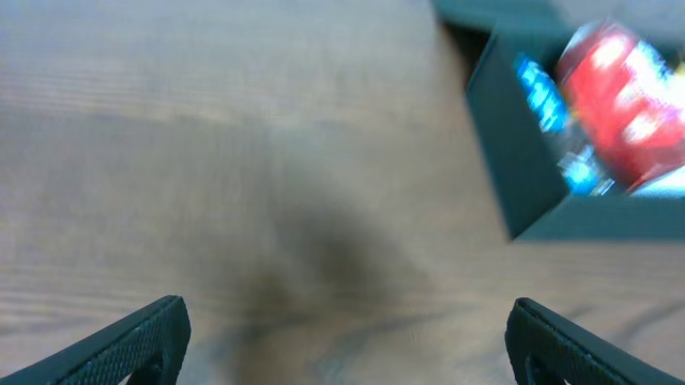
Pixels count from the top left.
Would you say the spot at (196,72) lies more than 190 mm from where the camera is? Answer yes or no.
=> yes
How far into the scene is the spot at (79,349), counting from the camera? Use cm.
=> around 6.5 cm
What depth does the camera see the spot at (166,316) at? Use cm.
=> around 8.6 cm
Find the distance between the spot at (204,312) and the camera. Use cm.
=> around 23.7 cm
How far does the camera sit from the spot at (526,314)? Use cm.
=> around 8.5 cm
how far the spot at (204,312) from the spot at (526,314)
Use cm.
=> around 21.3 cm
